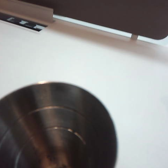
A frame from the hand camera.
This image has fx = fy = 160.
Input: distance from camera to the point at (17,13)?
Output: 67.8 centimetres.
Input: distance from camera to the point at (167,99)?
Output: 37.8 centimetres.
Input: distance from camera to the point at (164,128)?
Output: 31.8 centimetres.
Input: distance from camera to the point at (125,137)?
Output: 29.5 centimetres.
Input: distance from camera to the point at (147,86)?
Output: 40.6 centimetres.
